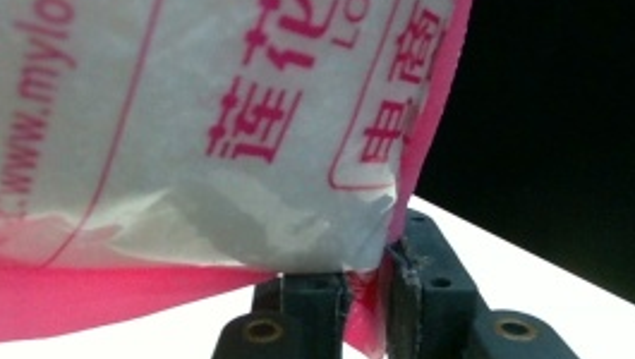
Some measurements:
Does the camera see the spot at pixel (x=545, y=343) from a shorter distance than the spot at pixel (x=152, y=338)? Write 1 for yes and 0 for no.
1
How far are the spot at pixel (x=545, y=343) and the spot at pixel (x=418, y=262) from each other? Reply in plain English.
The actual distance between the spot at pixel (x=545, y=343) and the spot at pixel (x=418, y=262) is close to 0.9 in.
how far away is the spot at pixel (x=327, y=297) from the camera in this shot
Reply in plain English.
Relative to the camera, the spot at pixel (x=327, y=297) sits at a depth of 3.1 in.
Camera-to-spot at pixel (x=252, y=329) range? Reply in plain English.
The camera sees the spot at pixel (x=252, y=329) at a depth of 2.9 in.
What distance separates the spot at pixel (x=415, y=286) from the camera? Reply in plain English.
The estimated depth of the spot at pixel (x=415, y=286) from the camera is 3.1 in.
